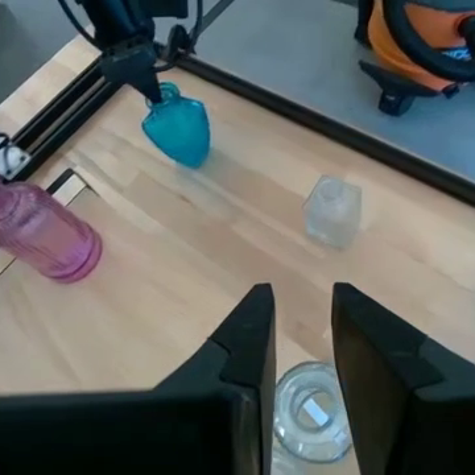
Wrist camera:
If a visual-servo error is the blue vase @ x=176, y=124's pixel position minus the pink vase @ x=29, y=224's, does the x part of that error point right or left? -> right
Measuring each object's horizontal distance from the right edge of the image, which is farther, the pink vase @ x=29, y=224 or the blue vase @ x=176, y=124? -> the pink vase
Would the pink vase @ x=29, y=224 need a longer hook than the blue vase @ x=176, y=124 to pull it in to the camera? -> no
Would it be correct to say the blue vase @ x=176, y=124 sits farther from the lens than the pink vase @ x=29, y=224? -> yes
